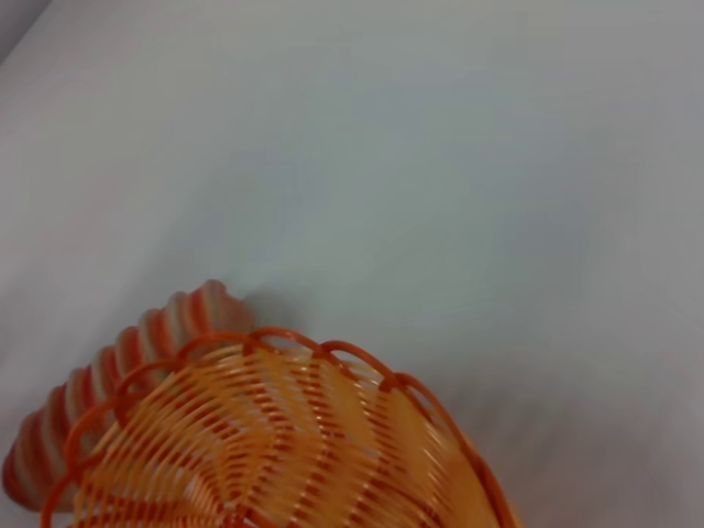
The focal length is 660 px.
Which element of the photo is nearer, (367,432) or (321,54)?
(367,432)

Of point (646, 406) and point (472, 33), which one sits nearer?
point (646, 406)

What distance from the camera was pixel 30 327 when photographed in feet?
1.460

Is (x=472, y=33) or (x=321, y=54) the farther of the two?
(x=321, y=54)

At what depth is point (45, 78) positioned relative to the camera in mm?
648

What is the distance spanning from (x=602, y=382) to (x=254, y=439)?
145mm

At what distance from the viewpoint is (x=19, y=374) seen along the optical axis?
0.424m

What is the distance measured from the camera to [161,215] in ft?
1.445

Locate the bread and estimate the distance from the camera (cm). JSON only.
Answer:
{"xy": [100, 385], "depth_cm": 32.7}

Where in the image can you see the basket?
[274,440]

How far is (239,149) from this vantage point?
43.7 cm

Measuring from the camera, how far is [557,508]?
0.234m

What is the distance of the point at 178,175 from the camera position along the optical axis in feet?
1.490

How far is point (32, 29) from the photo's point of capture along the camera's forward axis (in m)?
0.737

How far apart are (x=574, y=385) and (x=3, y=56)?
0.725m

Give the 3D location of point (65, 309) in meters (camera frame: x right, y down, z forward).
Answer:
(-0.191, 0.029, 0.437)

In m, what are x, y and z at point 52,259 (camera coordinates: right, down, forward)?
(-0.218, -0.005, 0.476)

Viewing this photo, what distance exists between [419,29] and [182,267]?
0.205m

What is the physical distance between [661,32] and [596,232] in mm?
113
